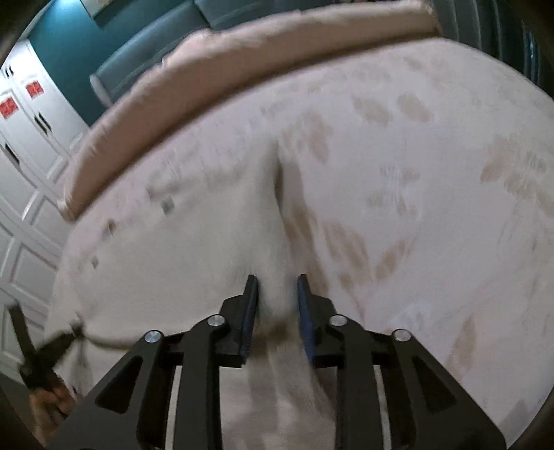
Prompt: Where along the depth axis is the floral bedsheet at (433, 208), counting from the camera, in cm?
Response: 13.0 cm

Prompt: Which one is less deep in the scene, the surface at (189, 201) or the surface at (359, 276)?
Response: The surface at (359, 276)

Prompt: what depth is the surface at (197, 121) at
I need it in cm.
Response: 42.3 cm

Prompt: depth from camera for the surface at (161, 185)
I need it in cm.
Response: 31.5 cm

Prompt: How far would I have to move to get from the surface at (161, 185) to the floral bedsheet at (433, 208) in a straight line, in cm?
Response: 36.6 cm

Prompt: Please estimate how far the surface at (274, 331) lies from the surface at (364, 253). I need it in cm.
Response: 8.0 cm

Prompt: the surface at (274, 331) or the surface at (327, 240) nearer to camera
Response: The surface at (274, 331)

